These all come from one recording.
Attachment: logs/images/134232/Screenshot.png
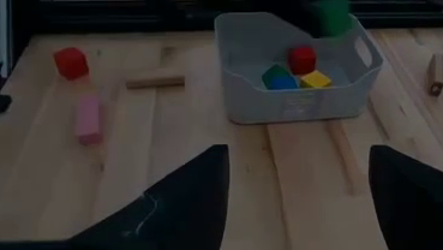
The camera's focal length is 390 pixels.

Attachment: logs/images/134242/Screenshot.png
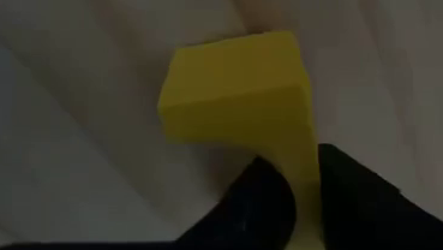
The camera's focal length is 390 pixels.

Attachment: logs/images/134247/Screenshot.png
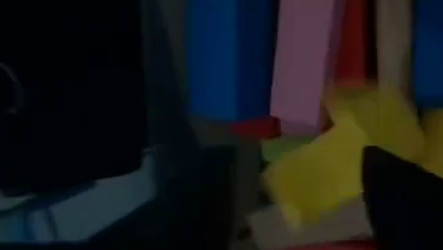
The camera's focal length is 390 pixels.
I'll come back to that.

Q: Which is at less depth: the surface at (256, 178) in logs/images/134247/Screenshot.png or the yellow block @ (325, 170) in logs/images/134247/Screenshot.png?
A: the yellow block @ (325, 170) in logs/images/134247/Screenshot.png
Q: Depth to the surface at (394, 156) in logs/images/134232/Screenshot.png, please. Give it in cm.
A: 9.2 cm
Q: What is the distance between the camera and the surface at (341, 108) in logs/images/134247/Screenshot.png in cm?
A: 15.1 cm
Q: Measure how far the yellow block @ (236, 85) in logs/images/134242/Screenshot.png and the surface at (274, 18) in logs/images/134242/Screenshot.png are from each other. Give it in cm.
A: 2.3 cm
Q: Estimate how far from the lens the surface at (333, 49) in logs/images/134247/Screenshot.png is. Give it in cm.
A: 15.8 cm
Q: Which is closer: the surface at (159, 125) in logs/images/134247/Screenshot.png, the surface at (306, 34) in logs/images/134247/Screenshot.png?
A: the surface at (306, 34) in logs/images/134247/Screenshot.png
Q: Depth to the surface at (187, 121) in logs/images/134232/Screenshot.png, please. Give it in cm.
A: 48.3 cm
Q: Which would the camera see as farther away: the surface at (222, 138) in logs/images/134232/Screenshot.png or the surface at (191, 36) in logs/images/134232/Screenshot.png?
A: the surface at (191, 36) in logs/images/134232/Screenshot.png
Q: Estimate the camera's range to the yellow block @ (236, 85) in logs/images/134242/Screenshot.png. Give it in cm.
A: 7.9 cm
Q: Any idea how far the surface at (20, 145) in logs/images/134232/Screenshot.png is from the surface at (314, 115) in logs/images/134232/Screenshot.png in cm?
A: 33.7 cm
